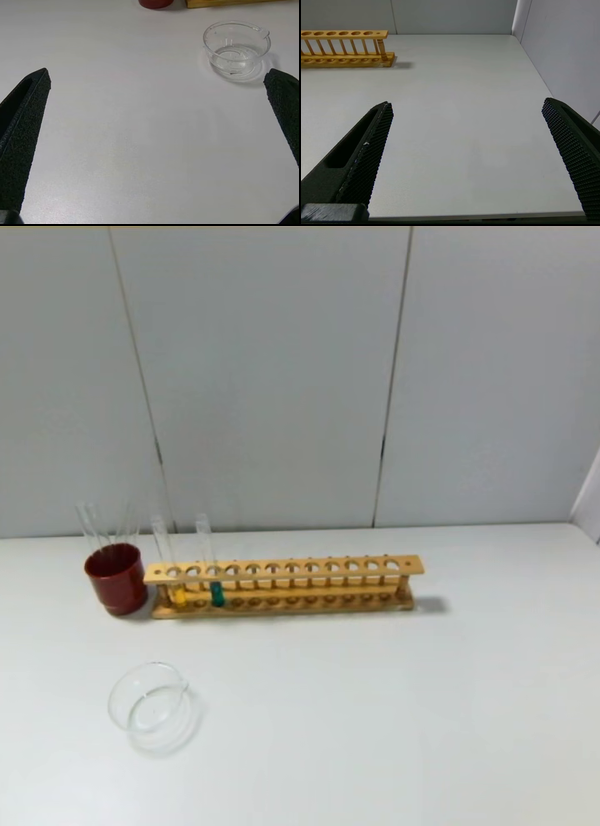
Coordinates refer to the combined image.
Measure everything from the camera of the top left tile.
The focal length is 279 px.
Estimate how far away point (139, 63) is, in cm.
41.3
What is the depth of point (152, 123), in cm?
33.9
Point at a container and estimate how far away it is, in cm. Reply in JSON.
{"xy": [236, 47], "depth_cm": 41.4}
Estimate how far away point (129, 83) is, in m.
0.387
